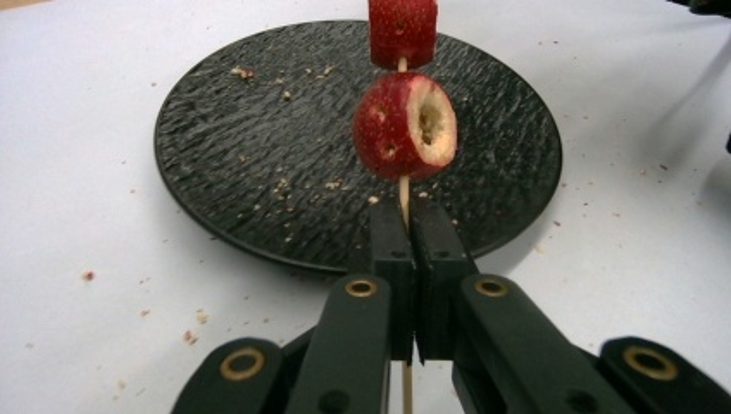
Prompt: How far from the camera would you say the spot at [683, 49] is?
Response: 31.7 centimetres

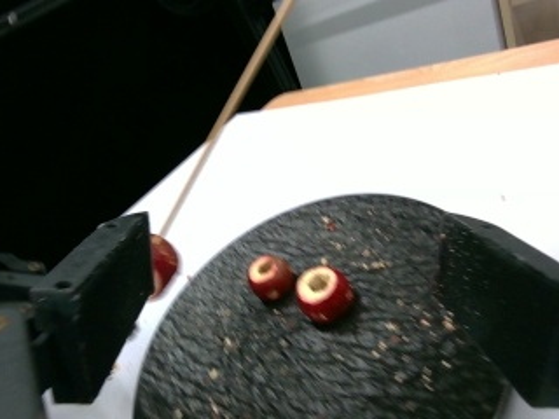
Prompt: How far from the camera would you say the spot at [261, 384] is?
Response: 20.1 centimetres

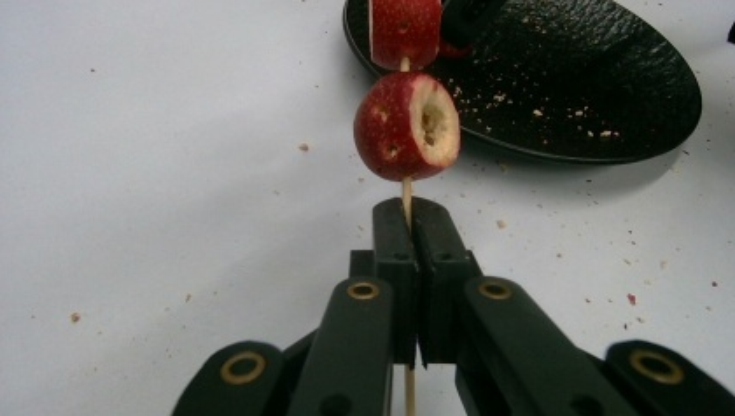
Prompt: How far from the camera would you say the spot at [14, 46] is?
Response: 20.1 centimetres

